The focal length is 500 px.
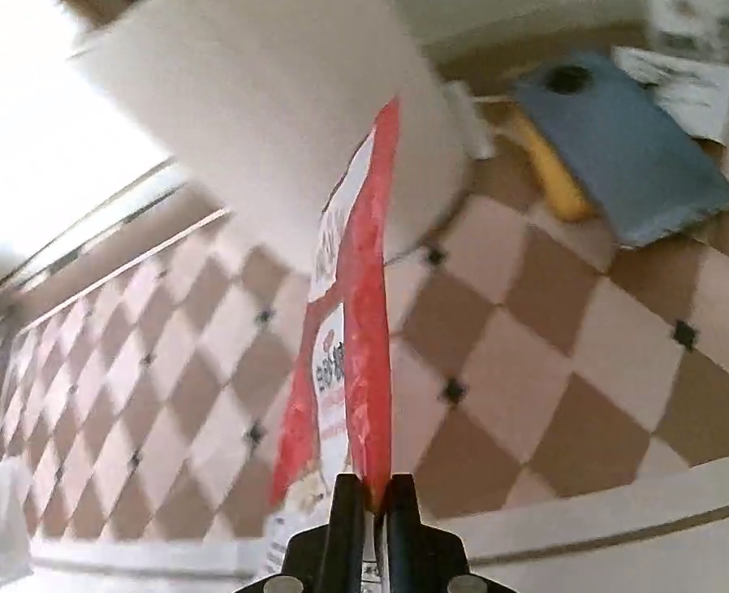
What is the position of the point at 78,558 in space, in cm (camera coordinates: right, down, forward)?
(-24.0, 20.8, 32.8)

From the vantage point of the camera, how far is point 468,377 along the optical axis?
0.252 meters

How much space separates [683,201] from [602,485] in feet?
0.506

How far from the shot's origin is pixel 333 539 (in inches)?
3.36

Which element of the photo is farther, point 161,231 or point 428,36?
point 161,231

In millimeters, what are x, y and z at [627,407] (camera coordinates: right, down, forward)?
(120, 47, 203)

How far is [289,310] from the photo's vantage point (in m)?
0.338

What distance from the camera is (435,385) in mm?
259

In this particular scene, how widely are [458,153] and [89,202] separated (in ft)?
1.349

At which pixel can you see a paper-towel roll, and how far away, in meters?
(280, 54), 0.224 meters

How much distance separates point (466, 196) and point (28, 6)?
0.381m

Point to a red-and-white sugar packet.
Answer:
[353, 330]

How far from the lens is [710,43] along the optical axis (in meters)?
0.246

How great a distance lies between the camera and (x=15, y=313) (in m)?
0.606

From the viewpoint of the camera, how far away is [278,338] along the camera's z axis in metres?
0.330

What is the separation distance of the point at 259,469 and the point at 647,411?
0.709ft

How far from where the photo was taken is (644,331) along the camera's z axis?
21.7cm

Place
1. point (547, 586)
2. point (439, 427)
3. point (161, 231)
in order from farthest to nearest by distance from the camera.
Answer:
point (161, 231) → point (439, 427) → point (547, 586)

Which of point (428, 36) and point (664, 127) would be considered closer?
point (664, 127)
